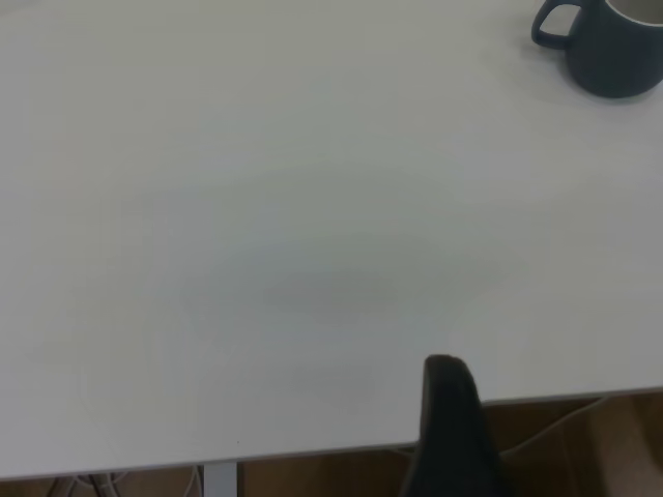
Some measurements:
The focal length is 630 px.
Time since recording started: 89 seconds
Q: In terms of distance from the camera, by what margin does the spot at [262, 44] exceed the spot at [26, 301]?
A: Something like 10.8 cm.
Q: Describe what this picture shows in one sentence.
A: A mostly empty white tabletop has a dark mug at its upper right, with a black gripper finger reaching in from the bottom and some cables visible below the table.
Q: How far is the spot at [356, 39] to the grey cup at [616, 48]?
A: Around 22.8 cm.
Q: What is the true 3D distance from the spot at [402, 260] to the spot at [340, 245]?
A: Just about 5.2 cm.
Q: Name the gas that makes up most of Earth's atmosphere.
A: nitrogen
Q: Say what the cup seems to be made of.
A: glazed ceramic or enamelled metal
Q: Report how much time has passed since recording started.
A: 89 seconds have passed since recording started.
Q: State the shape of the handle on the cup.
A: a curved loop
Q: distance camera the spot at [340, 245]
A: Maybe 51.3 cm.
